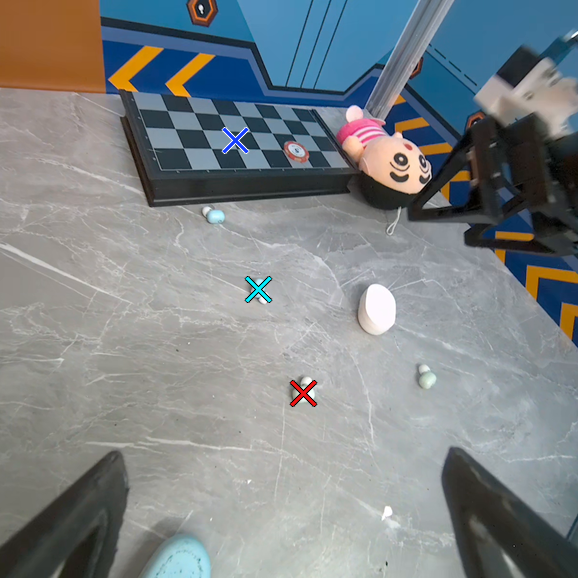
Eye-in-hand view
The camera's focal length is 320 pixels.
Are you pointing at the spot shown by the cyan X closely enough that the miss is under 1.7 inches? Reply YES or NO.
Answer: NO.
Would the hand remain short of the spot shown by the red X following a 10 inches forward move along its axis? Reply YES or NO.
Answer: NO.
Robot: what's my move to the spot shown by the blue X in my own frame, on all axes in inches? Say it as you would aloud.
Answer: Left by two inches; up by two inches; forward by sixteen inches.
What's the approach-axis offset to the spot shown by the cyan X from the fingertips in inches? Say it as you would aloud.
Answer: Ten inches.
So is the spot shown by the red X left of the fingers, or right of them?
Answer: Right.
